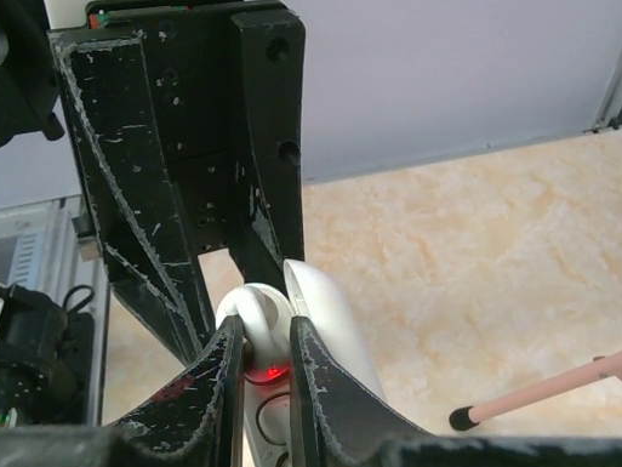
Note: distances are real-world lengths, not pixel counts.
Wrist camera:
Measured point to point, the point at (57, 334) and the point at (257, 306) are 38.8 cm apart.
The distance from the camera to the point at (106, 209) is 17.5 cm.
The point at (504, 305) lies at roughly 56.8 cm from the camera.
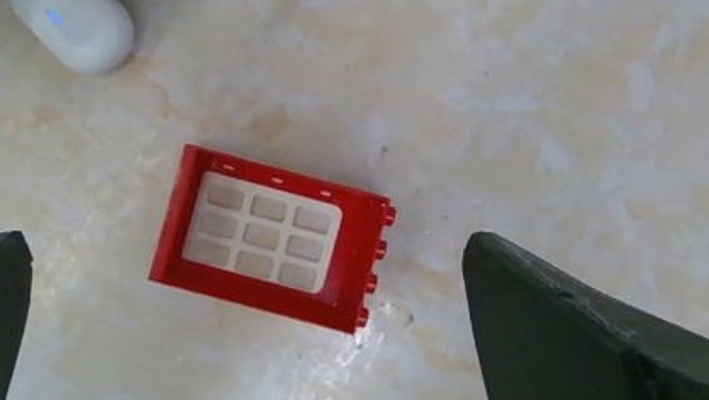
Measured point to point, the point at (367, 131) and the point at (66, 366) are 18.8 cm apart.
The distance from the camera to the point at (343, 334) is 37.0 cm.
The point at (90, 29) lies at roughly 32.6 cm from the camera.
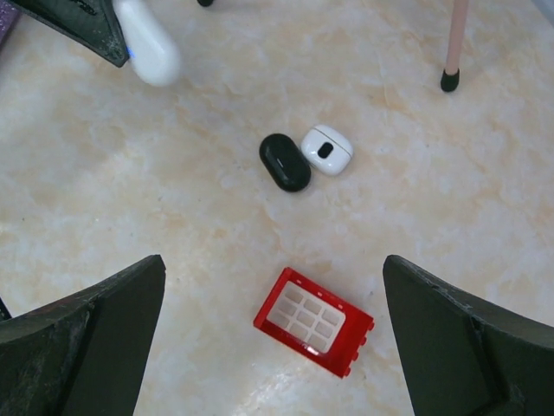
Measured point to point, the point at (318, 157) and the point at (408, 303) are 28.3 cm apart.
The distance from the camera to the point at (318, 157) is 39.0 cm.
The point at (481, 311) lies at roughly 8.9 cm from the camera.
